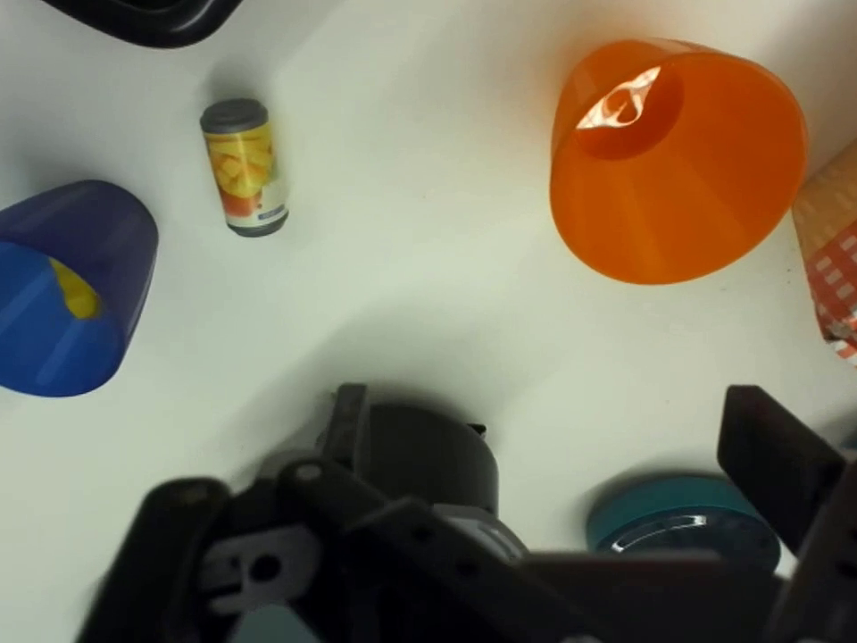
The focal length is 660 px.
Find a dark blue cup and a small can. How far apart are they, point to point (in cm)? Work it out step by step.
Dark blue cup: pixel (49, 354), depth ≈ 28.6 cm
Small can: pixel (236, 119), depth ≈ 25.8 cm
Difference across the image ≈ 12.9 cm
Depth difference = 28.6 - 25.8 = 2.8 cm
Total distance = √(difference across the image² + depth difference²) = √(12.9² + 2.8²) = 13.2 cm
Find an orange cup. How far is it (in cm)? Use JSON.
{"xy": [680, 121], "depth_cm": 25.8}
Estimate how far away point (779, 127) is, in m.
0.21
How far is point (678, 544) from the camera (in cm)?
37.9
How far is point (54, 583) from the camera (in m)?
0.51
